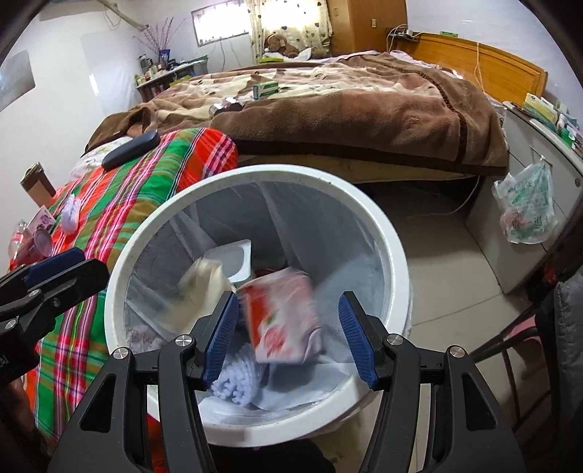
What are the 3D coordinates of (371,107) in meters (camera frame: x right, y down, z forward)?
(0.227, -0.354, 0.485)

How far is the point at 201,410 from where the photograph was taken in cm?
10.3

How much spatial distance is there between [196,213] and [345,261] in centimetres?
16.4

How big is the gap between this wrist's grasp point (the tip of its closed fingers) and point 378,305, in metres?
0.060

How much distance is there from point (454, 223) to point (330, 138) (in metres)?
0.681

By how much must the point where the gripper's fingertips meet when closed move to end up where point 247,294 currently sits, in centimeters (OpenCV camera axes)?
(-3.6, 1.3, 7.3)

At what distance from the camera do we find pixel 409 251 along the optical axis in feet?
2.353

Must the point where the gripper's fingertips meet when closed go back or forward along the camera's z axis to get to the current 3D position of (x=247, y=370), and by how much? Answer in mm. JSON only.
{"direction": "forward", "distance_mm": 41}

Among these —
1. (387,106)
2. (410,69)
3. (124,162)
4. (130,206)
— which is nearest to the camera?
(130,206)

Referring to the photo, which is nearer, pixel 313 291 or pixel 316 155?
pixel 313 291

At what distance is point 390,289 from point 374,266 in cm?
4.0

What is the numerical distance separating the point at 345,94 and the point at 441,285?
0.667 metres

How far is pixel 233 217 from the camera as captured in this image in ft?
0.835

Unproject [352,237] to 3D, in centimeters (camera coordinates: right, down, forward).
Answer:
(5.9, -0.4, 19.0)

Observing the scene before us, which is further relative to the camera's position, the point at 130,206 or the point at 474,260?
the point at 474,260

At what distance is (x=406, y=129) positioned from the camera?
49.0 cm

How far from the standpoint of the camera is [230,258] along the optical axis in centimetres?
23.9

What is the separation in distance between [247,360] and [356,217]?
157 mm

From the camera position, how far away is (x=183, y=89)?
3.481 feet

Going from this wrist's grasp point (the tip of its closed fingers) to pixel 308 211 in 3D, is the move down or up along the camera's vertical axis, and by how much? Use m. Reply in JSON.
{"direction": "up", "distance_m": 0.067}

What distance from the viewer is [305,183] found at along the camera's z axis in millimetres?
210

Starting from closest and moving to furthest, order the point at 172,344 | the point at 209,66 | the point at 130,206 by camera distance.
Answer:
the point at 172,344
the point at 130,206
the point at 209,66

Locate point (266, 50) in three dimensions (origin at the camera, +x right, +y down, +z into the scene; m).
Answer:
(-0.200, -2.071, 1.764)

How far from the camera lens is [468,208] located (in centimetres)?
73.0

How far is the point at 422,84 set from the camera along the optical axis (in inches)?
22.80

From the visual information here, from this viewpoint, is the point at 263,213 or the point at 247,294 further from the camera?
the point at 263,213

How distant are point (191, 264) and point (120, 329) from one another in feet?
0.406
